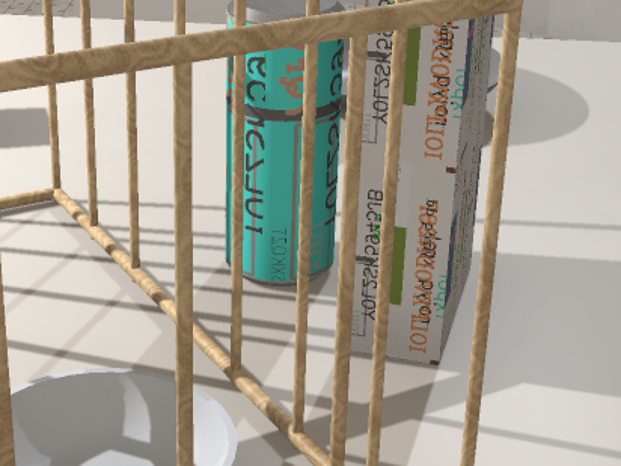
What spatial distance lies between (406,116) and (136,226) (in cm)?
15.6

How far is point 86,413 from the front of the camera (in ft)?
1.699

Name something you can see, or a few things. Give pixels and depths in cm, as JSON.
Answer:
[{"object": "can", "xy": [282, 144], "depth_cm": 60.4}, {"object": "bowl", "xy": [97, 454], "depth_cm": 50.8}, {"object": "box", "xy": [425, 145], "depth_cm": 53.9}]

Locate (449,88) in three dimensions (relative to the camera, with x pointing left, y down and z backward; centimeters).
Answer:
(-5.4, -5.7, -52.7)

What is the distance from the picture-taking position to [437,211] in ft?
1.806

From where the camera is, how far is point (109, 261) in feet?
2.159

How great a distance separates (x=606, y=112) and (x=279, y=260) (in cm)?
32.5

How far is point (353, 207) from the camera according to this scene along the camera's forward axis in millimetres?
353

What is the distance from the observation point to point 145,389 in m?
0.520

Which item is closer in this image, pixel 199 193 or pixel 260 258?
pixel 260 258

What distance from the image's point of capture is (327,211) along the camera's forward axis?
63.2 centimetres

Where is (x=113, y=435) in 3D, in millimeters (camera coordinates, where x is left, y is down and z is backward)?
(75, 77, -516)

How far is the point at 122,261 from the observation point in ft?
2.114

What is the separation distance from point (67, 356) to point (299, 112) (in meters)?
0.147

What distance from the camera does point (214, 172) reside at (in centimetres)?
75.9

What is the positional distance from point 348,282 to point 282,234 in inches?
10.33
